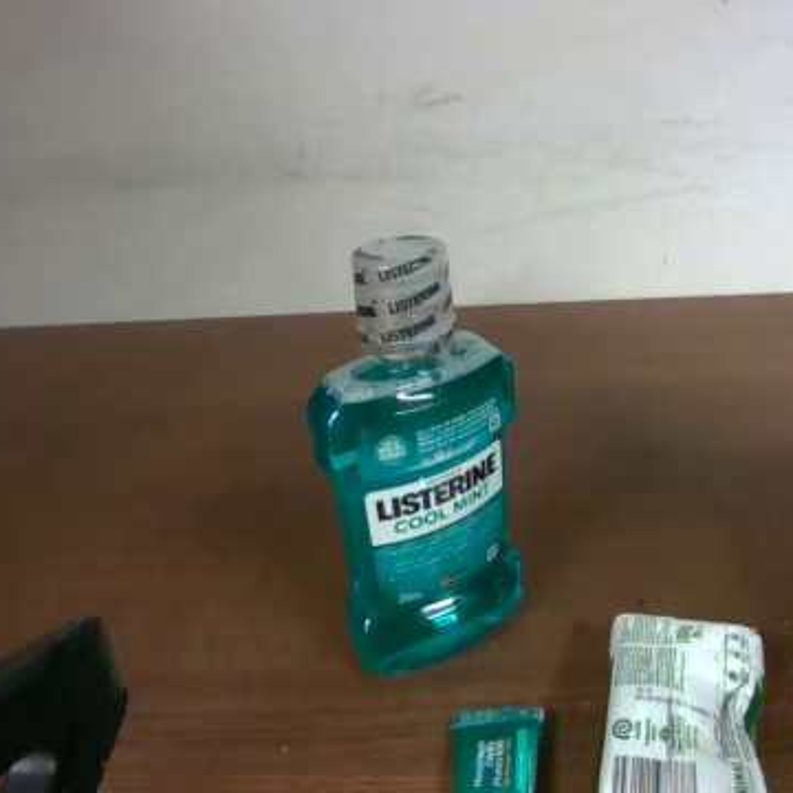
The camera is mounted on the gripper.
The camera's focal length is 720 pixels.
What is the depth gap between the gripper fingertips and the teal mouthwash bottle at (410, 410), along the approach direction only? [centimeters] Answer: Roughly 14.1 cm ahead of the tips.
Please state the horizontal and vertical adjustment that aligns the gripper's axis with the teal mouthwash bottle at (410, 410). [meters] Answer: Go 0.019 m to the left and 0.036 m down.
